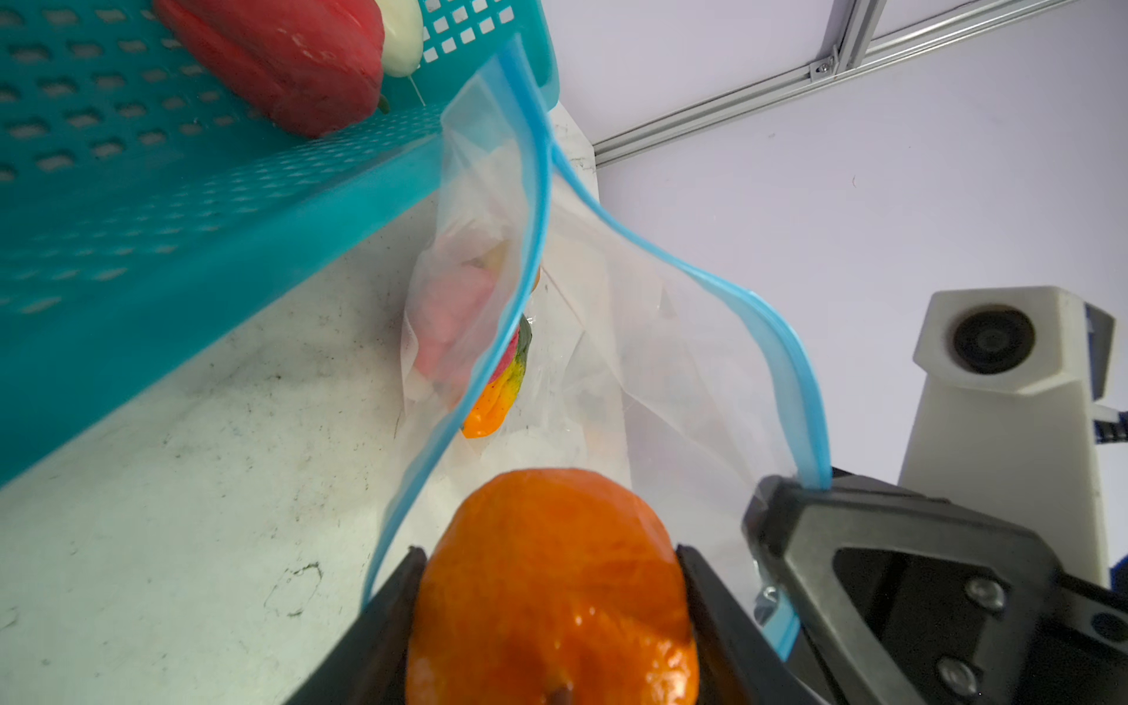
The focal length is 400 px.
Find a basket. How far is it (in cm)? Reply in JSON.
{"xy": [127, 282], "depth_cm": 6.9}
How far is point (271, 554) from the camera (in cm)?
17.2
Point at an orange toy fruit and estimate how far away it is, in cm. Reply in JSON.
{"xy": [554, 610], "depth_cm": 6.6}
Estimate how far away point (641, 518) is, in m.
0.08
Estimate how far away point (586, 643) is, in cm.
6.6
